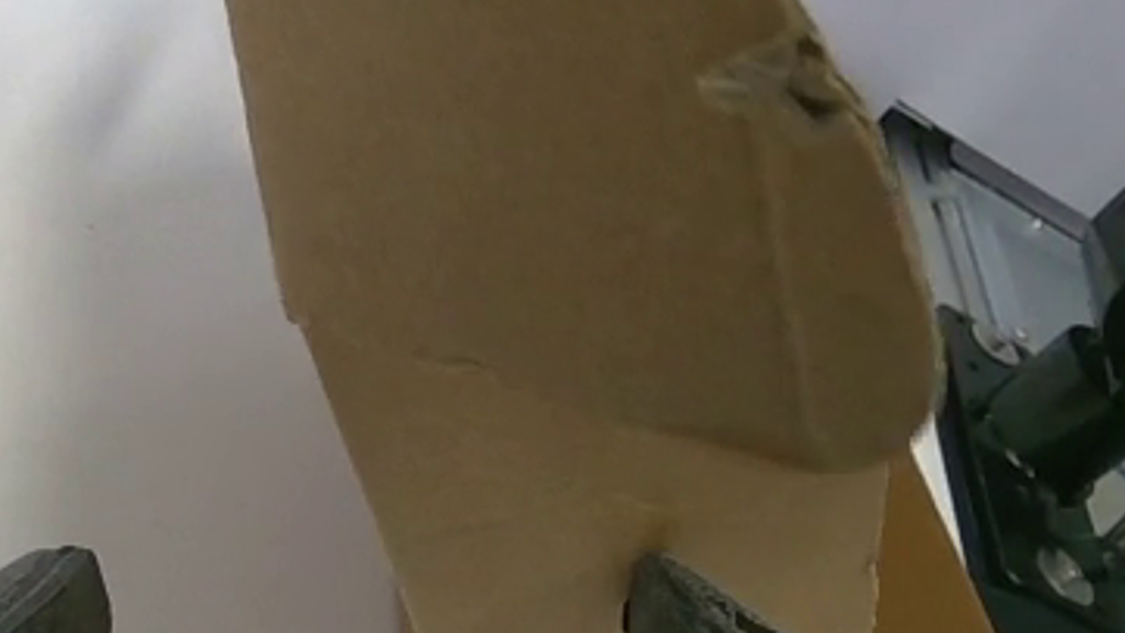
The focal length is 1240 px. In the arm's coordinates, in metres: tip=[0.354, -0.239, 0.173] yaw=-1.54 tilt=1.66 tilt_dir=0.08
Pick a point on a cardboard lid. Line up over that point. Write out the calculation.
Cardboard lid: pixel (568, 160)
Spot straight below the gripper: (350, 557)
Error right in the image ≈ -0.003 m
Error up in the image ≈ 0.002 m
Image right, in the arm's axes = (cos(yaw), sin(yaw)) = (cos(-1.54), sin(-1.54)) = (0.031, -1.000)
Image up, in the arm's axes = (-sin(yaw), cos(yaw)) = (1.000, 0.031)
Move = error right · image right + error up · image up = -0.003 · (0.031, -1.000) + 0.002 · (1.000, 0.031) = (0.002, 0.003) m
Goal = tip + move = (0.354, -0.239) + (0.002, 0.003) = (0.356, -0.236) m
Length of the move = √(0.002² + 0.003²) = 0.004 m
Lined up before moving (within 0.02 m)? 0.004 < 0.02, so yes
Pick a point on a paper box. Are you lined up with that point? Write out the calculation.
Paper box: pixel (606, 291)
Spot straight below the gripper: (350, 557)
Error right in the image ≈ 0.006 m
Error up in the image ≈ -0.001 m
Image right, in the arm's axes = (cos(yaw), sin(yaw)) = (cos(-1.54), sin(-1.54)) = (0.031, -1.000)
Image up, in the arm's axes = (-sin(yaw), cos(yaw)) = (1.000, 0.031)
Move = error right · image right + error up · image up = 0.006 · (0.031, -1.000) + (-0.001) · (1.000, 0.031) = (-0.001, -0.006) m
Goal = tip + move = (0.354, -0.239) + (-0.001, -0.006) = (0.353, -0.245) m
Length of the move = √((-0.001)² + (-0.006)²) = 0.006 m
Lined up (within 0.02 m)? 0.006 < 0.02, so yes
